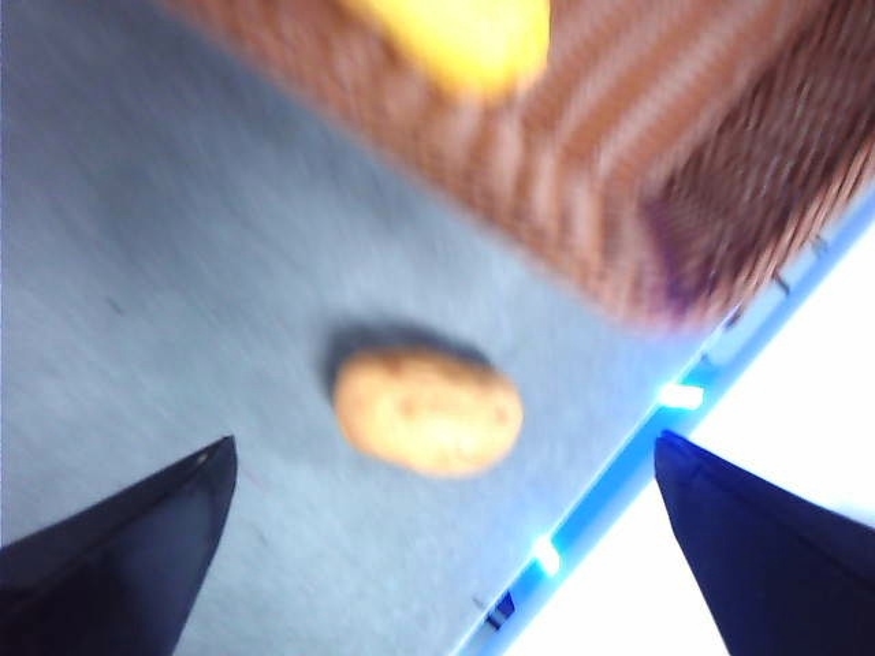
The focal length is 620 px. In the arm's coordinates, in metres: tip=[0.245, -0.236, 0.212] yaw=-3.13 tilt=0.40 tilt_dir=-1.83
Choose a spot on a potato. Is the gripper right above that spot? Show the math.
Potato: pixel (427, 412)
Where the gripper would land: (410, 395)
Error right in the image ≈ 0.007 m
Error up in the image ≈ -0.007 m
Image right, in the arm's axes = (cos(yaw), sin(yaw)) = (cos(-3.13), sin(-3.13)) = (-1.000, -0.012)
Image up, in the arm's axes = (-sin(yaw), cos(yaw)) = (0.012, -1.000)
Move = error right × image right + error up × image up = 0.007 × (-1.000, -0.012) + (-0.007) × (0.012, -1.000) = (-0.007, 0.007) m
Target = tip + move = (0.245, -0.236) + (-0.007, 0.007) = (0.238, -0.229) m
Distance to move = √((-0.007)² + 0.007²) = 0.010 m
Lined up (within 0.02 m)? 0.010 < 0.02, so yes
